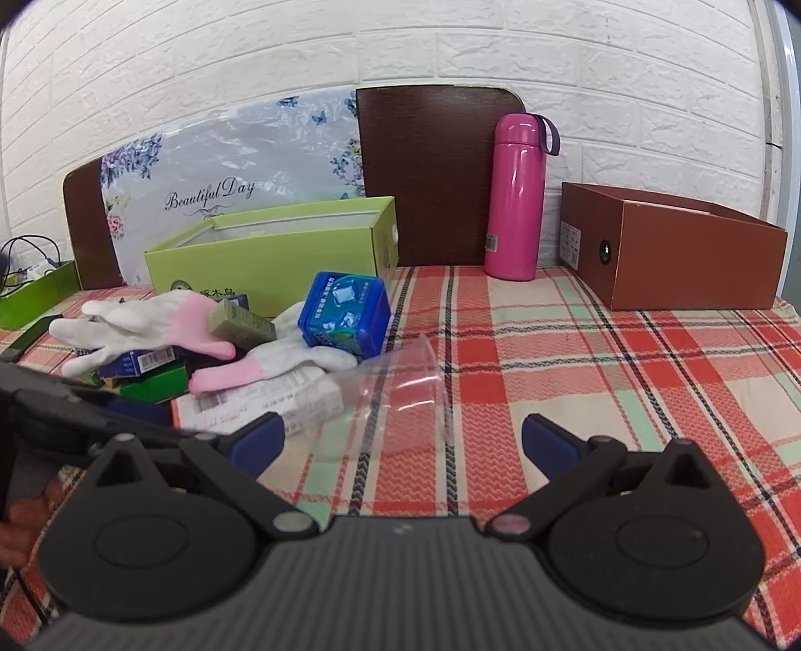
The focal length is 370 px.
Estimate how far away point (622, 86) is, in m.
0.381
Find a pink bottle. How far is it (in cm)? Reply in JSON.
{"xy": [516, 201], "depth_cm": 39.4}
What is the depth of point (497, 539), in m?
0.054
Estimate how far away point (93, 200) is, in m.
0.496
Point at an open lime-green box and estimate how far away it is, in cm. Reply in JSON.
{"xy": [281, 251], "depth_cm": 34.2}
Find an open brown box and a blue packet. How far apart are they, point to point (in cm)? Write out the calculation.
Open brown box: at (671, 251), depth ≈ 30.0 cm
Blue packet: at (346, 313), depth ≈ 27.5 cm
Offset in the image plane ≈ 32.1 cm
Depth offset = 30.0 − 27.5 = 2.5 cm
Total distance = √(offset in the image plane² + depth offset²) = √(32.1² + 2.5²) = 32.2 cm
